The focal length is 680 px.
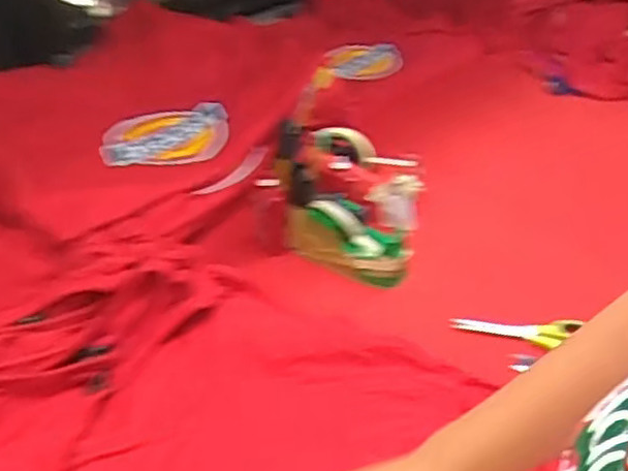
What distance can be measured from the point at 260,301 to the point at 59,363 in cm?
24.2

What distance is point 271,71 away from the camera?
48.85 inches

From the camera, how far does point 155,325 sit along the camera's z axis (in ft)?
2.598

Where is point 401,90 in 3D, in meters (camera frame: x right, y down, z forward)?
(0.176, -0.292, 1.363)

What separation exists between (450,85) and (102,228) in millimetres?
849

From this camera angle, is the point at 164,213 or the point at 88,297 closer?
the point at 88,297

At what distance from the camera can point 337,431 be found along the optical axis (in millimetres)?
715

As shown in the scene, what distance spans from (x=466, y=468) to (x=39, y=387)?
44.8 centimetres

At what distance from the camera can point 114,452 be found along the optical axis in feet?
2.200

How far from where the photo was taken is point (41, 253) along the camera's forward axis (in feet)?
2.597

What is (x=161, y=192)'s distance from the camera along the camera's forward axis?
92.1 centimetres

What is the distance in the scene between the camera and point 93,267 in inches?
30.21

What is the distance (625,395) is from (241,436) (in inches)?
18.36

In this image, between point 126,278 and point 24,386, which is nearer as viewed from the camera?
point 24,386

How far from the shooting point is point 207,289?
824mm

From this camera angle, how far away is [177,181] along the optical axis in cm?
95.7

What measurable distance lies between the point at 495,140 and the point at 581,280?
0.328 meters

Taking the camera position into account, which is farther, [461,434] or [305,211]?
[305,211]

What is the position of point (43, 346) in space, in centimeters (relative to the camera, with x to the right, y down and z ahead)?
(-27.9, 11.5, 71.7)

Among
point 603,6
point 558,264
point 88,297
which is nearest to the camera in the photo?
point 88,297

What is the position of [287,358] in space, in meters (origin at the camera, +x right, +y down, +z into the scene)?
(-0.030, 0.140, 0.772)

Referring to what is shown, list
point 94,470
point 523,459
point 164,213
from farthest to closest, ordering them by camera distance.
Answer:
point 164,213
point 94,470
point 523,459

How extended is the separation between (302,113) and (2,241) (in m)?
0.449
